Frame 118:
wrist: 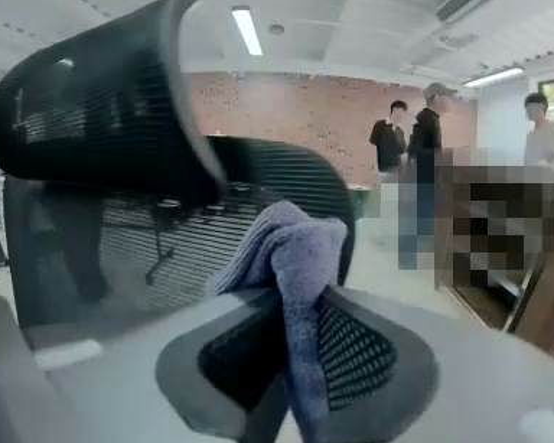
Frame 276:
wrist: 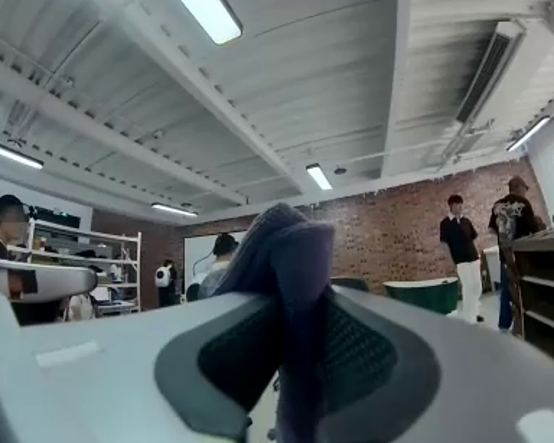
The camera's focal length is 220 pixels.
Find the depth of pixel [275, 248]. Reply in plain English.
It's roughly 9.6cm from the lens.
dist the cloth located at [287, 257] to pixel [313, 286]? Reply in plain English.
Straight line: 1.8cm.
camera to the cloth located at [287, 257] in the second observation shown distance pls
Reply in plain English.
About 9.5cm.
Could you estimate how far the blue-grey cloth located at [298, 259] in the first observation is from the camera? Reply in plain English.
Looks like 9.7cm.
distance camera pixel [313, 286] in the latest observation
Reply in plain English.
About 9.8cm from the camera.
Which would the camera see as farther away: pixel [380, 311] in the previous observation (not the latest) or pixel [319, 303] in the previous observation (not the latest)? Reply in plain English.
Pixel [319, 303] in the previous observation (not the latest) is deeper.
